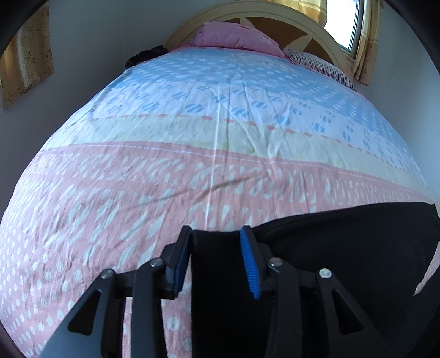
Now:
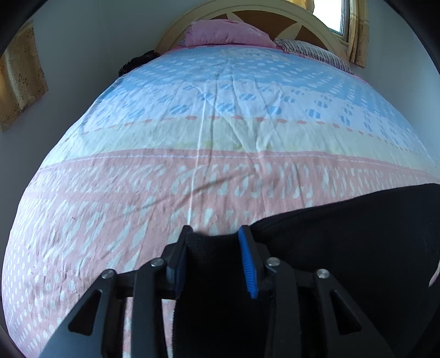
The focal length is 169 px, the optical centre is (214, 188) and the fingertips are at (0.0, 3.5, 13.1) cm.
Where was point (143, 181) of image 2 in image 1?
[161, 173]
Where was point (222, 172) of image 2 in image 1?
[239, 173]
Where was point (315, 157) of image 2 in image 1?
[320, 167]
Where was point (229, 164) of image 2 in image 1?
[244, 166]
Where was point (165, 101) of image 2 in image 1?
[180, 98]
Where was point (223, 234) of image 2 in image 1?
[235, 230]
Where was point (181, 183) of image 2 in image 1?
[200, 178]
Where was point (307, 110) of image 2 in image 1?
[313, 123]
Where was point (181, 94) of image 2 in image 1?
[195, 93]
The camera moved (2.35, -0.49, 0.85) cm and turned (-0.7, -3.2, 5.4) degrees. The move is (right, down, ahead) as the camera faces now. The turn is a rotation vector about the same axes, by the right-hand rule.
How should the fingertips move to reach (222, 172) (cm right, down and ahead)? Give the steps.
In image 1: (239, 173)
Lens distortion: small
Without the rotation = (239, 173) rotated by (0.7, 3.2, -5.4) degrees = (247, 168)
Disparity in x = 247 − 222 = 25 px
Pixels from centre = 247 − 214 = 33 px
Depth = (focal length × move right − pixels from centre × move ahead) / disparity = (169 × 2.35 − 33 × 0.85) / 25 = (397.15 − 28.05) / 25 = 369.1 / 25 = 14.8 cm
Right of the camera = (x − centre x) × depth / focal length = (222 − 214) × 14.8 / 169 = 0.7 cm
Down from the camera = (y − centre y) × depth / focal length = (172 − 188) × 14.8 / 169 = -1.4 cm
Offset = (right, down, depth) − fingertips = (0.7, -1.4, 14.8) − (0.0, 3.5, 13.1) = (0.7, -4.9, 1.7) cm
Would the fingertips close on that exact spot? no
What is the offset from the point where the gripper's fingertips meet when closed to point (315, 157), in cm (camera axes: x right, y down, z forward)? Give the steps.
In image 1: (320, 167)
Lens distortion: too large to triangulate
Depth by eye ≈ 16.6 cm
Right of the camera ≈ 11.6 cm
Down from the camera ≈ -3.6 cm
Offset = (right, down, depth) − fingertips = (11.6, -3.6, 16.6) − (0.0, 3.5, 13.1) = (11.6, -7.1, 3.5) cm
Would the fingertips close on that exact spot? no
